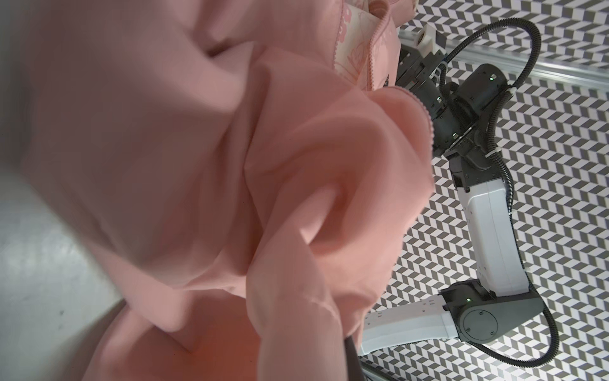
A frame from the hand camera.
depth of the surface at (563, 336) 58.1 cm
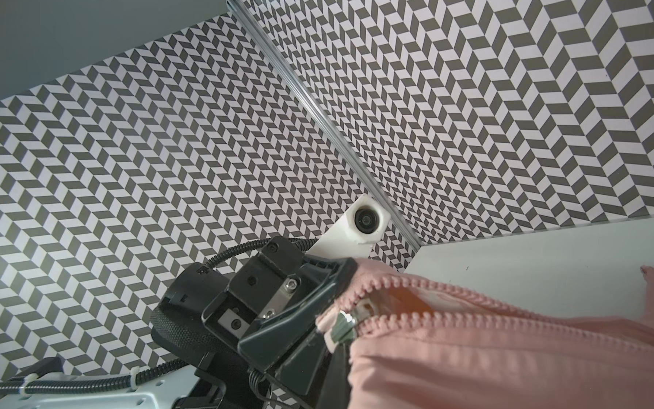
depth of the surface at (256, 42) 82.9 cm
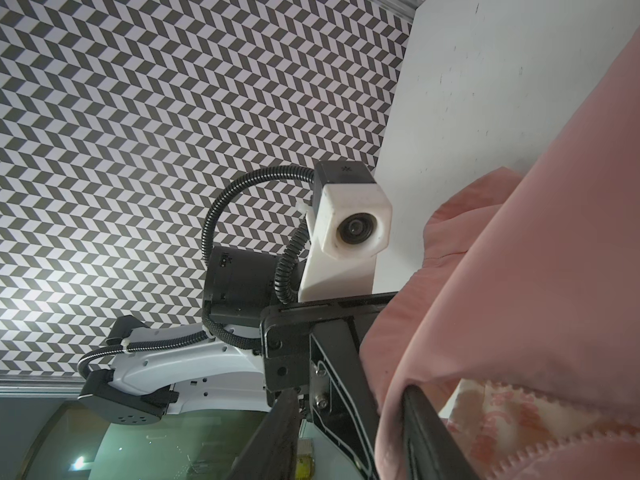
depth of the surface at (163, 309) 69.7 cm
